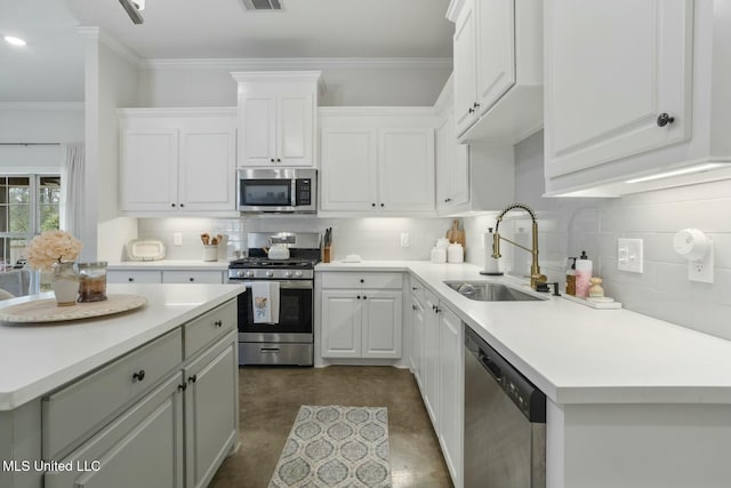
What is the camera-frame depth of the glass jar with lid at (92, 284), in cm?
141.0
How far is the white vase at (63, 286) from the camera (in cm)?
130.0
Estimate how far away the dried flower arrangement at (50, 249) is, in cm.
127.2
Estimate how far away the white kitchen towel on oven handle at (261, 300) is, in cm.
310.9
